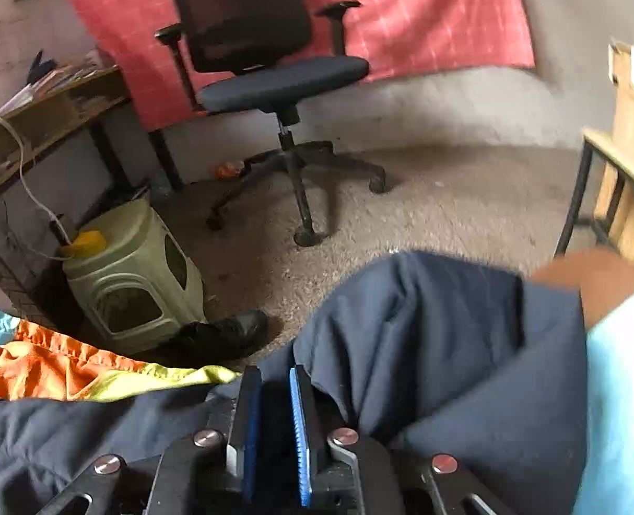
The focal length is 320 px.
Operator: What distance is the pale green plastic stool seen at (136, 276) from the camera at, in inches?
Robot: Approximately 22.9 in.
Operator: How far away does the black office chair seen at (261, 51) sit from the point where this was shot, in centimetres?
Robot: Approximately 95.9 cm.
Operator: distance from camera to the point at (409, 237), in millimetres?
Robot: Approximately 938 mm.
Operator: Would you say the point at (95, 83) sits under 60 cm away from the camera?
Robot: No.
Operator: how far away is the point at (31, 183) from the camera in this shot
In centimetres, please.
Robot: Approximately 81.2 cm.
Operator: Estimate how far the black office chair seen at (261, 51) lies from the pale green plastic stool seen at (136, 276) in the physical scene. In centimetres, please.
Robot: Approximately 87.7 cm.
